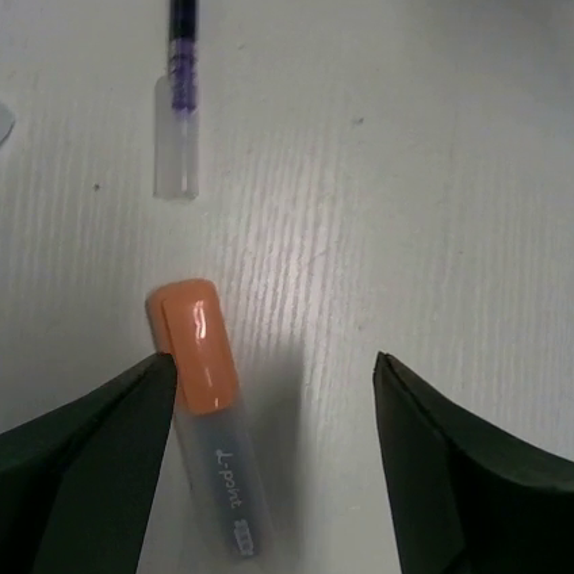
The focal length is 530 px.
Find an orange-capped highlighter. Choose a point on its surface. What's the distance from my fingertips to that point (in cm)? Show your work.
Where the fingertips would meet: at (273, 367), depth ≈ 14.9 cm
Orange-capped highlighter: at (184, 313), depth ≈ 18.0 cm
Ahead = object depth − fingertip depth = 18.0 − 14.9 = 3.1 cm
Right of the fingertips ≈ -3.1 cm
Down from the fingertips ≈ -1.5 cm
Distance = √(ahead² + right² + down²) = √(3.1² + (-3.1)² + (-1.5)²) = 4.6 cm
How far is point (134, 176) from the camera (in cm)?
19.2
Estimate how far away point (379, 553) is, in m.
0.207
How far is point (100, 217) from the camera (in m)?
0.189
